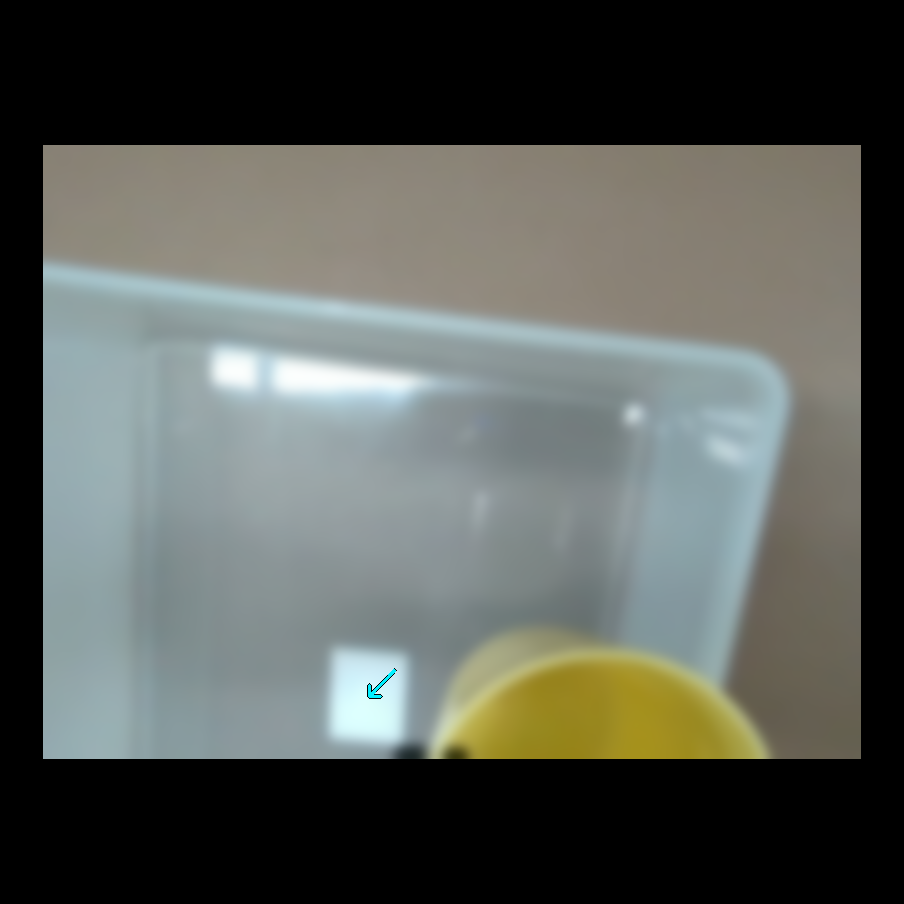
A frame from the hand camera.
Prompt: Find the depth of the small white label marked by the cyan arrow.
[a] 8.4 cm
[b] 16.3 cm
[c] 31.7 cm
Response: [c] 31.7 cm

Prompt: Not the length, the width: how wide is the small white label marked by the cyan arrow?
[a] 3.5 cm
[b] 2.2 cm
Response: [a] 3.5 cm

